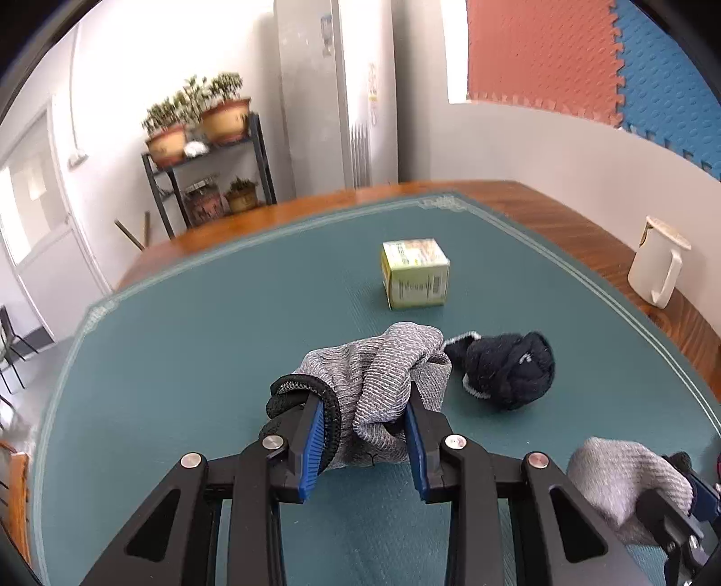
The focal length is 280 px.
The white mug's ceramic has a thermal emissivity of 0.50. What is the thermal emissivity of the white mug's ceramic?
0.50
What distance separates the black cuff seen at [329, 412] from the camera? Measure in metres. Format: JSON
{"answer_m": 0.104}
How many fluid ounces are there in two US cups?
There are 16 US fluid ounces in two US cups.
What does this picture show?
It shows a robot-style gripper holding a piece of grey knitted fabric above a green-covered table in a room with plants in the background.
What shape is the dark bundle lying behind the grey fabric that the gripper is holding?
Roughly round, like a ball
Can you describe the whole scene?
A black gripper with blue pads is holding a bundled grey knitted fabric item over a table with a dark green covering. Other items sit on the table, including a dark fabric bundle, a small carton and a white mug. Behind it are potted plants on a black stand, a white door and red and blue foam tiles on the wall.
